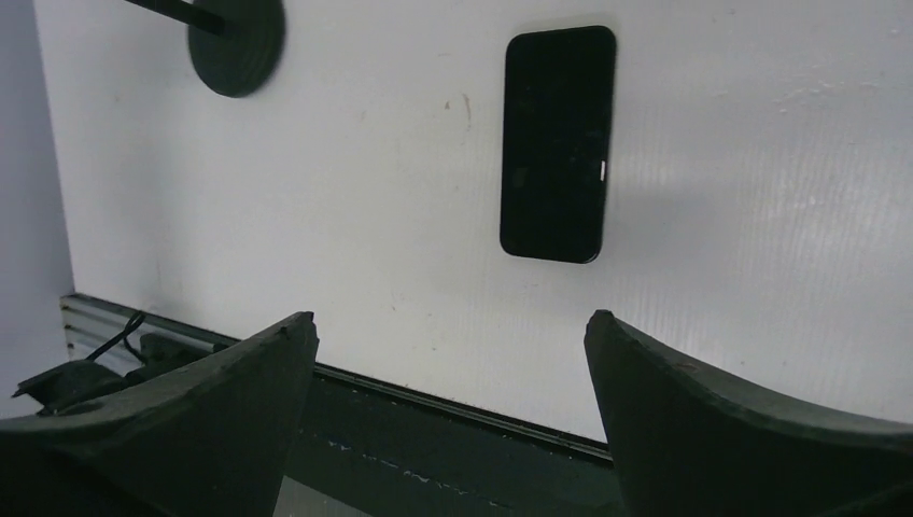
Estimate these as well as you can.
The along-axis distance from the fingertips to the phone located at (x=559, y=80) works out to 19.8 cm.
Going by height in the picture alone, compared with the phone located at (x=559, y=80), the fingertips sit lower.
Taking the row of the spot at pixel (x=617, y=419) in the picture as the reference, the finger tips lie above it.
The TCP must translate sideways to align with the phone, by 7.5 cm to the right.
